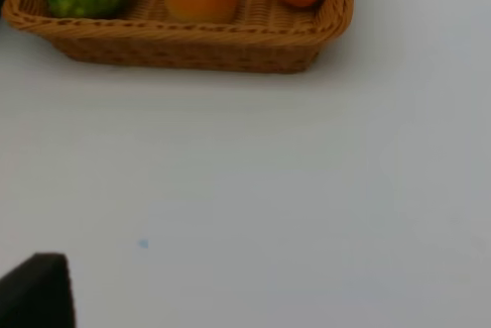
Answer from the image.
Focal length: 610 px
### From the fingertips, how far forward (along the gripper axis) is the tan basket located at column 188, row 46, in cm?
40.8 cm

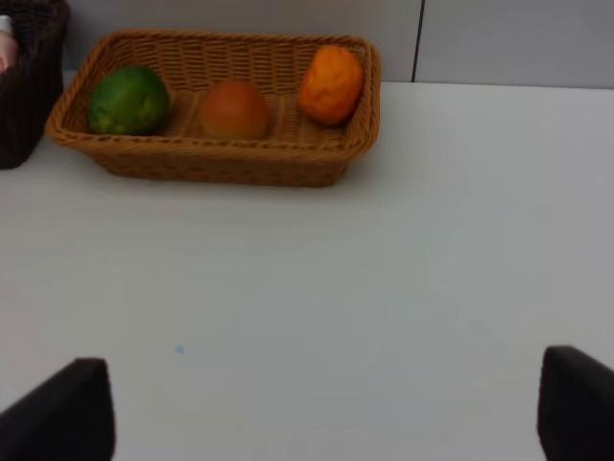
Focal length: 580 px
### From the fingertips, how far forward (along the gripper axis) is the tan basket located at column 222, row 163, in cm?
41.1 cm

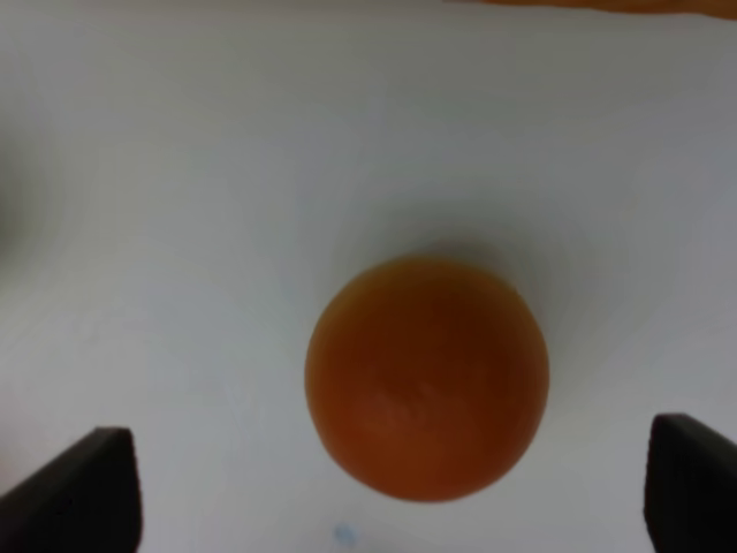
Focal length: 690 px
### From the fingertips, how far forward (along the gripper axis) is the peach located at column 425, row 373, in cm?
5.6 cm

